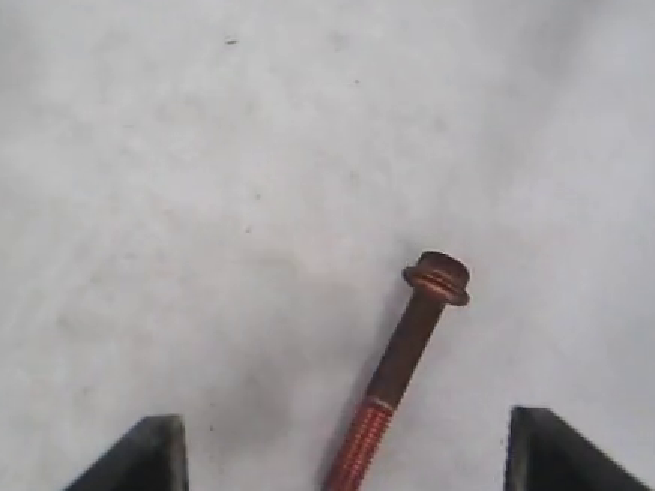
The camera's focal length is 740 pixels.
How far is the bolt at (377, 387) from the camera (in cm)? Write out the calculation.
Physical size ~ 7.6 cm
Edges: (322, 484), (451, 259)
Apparent size = sqrt((451 - 322)**2 + (484 - 259)**2) = 259 px
Depth = focal length * physical size / apparent size = 740 * 7.6 / 259 = 21.7 cm
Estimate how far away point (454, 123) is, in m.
0.260
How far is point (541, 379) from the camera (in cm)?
24.1
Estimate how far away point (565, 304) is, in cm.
25.3
